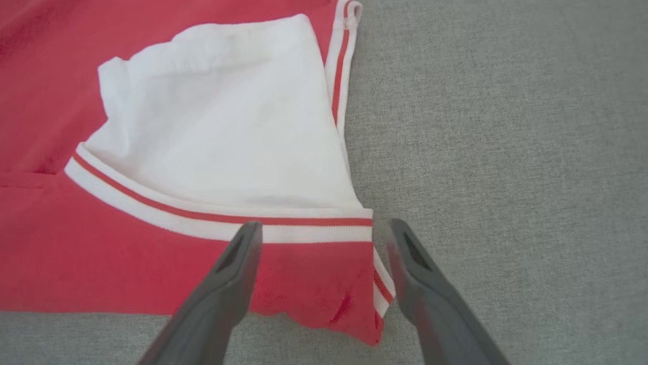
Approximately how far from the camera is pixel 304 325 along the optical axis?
0.145 metres

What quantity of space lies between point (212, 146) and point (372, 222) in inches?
3.77

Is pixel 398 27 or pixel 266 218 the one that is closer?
pixel 266 218

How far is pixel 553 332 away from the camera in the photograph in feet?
0.440

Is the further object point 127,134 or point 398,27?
point 398,27

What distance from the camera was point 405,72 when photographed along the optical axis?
0.183 metres

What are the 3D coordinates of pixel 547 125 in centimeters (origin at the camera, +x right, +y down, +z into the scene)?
(11.9, -3.1, 16.5)

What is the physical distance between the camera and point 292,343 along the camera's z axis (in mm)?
144

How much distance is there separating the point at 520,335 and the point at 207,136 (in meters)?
0.189

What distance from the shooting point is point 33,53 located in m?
0.219

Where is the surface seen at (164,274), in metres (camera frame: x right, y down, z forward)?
(-0.082, 0.047, 0.158)

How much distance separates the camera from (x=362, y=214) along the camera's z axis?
15.1 centimetres

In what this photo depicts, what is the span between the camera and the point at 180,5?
21.2 cm

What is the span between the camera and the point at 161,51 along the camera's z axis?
0.178 meters

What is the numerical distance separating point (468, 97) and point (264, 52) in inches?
4.59

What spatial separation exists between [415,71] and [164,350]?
177 millimetres

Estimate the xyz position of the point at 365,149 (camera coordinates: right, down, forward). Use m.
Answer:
(0.022, -0.017, 0.170)

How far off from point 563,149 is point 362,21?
13.4 cm

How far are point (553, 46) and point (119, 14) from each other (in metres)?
0.269

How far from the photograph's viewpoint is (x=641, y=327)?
0.426 ft

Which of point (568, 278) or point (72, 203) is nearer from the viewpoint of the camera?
point (568, 278)
